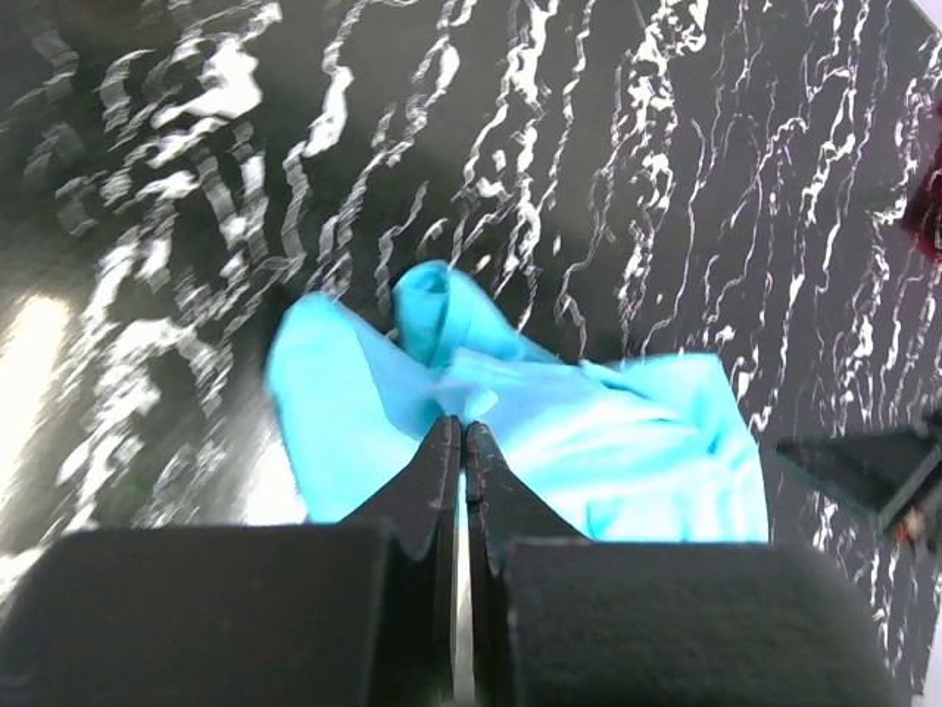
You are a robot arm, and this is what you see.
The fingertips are 19.7 cm off the tabletop.
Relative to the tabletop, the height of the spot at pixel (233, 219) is 0.0 cm.
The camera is 33.0 cm above the tabletop.
